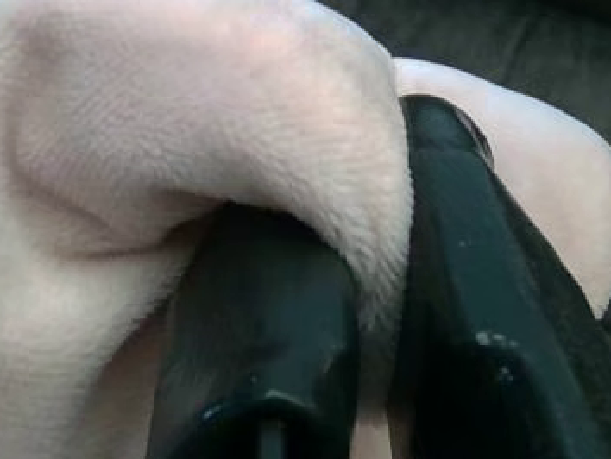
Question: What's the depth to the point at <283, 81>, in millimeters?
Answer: Looks like 59 millimeters.

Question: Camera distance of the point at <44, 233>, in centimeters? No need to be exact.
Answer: It's 7 centimeters away.

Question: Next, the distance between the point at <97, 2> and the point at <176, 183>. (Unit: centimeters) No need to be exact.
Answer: 2 centimeters or so.

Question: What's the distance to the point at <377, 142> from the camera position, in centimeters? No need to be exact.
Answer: The depth is 6 centimeters.

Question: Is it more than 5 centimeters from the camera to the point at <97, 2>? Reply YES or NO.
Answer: YES

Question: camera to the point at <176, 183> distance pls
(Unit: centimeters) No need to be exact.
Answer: 6 centimeters or so.

